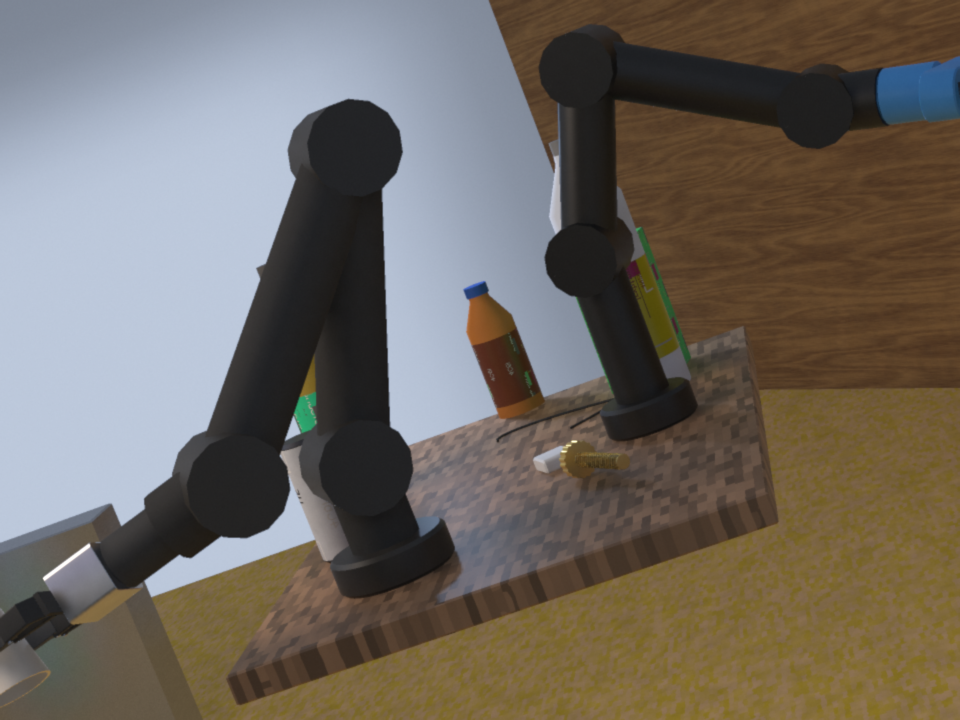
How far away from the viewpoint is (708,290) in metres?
6.759

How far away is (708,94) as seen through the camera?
2.036 meters

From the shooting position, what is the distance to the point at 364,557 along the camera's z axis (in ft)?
6.156

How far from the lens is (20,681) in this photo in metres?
1.782

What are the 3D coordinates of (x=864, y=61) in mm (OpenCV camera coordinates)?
(1063, -825, 5521)

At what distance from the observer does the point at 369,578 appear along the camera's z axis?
1862 mm

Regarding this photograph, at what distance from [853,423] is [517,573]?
13.730 feet

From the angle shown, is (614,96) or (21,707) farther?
(21,707)

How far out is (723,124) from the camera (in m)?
6.269

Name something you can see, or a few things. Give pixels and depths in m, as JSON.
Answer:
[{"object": "bottle", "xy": [501, 354], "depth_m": 2.482}]

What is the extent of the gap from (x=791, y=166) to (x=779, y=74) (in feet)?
13.297

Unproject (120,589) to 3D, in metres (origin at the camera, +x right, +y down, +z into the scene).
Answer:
(-0.318, 0.203, 1.766)

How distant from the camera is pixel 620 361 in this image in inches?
82.75

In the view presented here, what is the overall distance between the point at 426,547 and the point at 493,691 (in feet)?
9.305

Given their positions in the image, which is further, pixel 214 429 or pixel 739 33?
pixel 739 33

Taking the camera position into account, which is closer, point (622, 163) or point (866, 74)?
point (866, 74)

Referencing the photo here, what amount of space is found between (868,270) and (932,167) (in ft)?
1.741

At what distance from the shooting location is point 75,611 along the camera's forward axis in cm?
176.9
